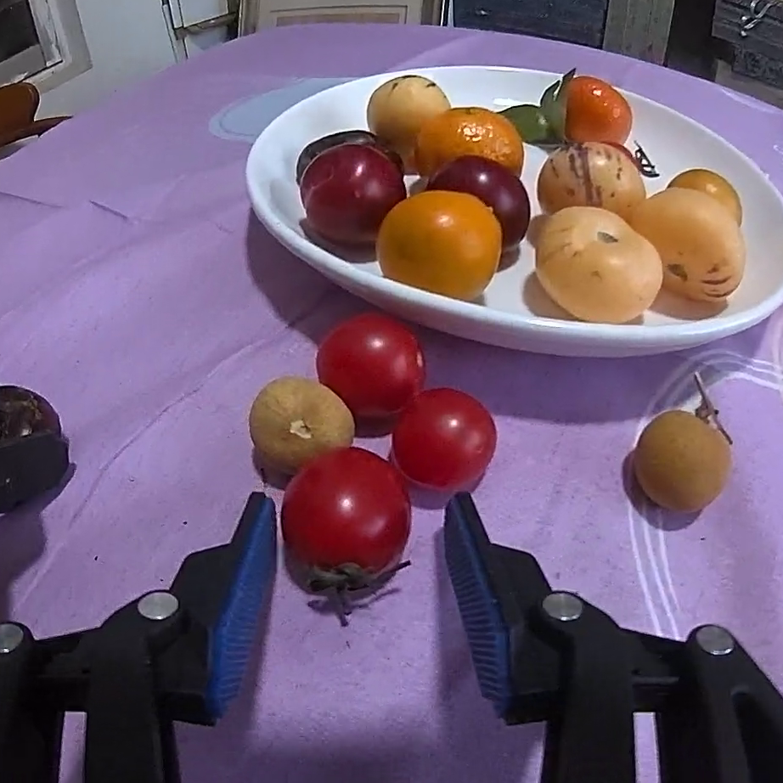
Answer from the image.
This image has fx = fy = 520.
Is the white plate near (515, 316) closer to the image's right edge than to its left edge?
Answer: yes
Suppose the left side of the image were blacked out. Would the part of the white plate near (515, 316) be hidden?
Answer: no
